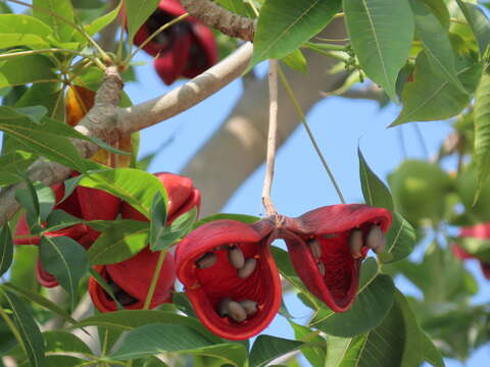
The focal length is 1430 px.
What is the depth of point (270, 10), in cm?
99.8
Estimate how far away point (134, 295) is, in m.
1.103
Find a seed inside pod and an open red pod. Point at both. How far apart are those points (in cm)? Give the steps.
Seed inside pod: at (355, 243), depth ≈ 98.3 cm
Open red pod: at (230, 277), depth ≈ 99.6 cm
Offset across the image ≈ 9.0 cm
Depth offset = 99.6 - 98.3 = 1.3 cm
Distance = sqrt(offset across the image^2 + depth offset^2) = sqrt(9.0^2 + 1.3^2) = 9.1 cm
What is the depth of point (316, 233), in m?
0.967
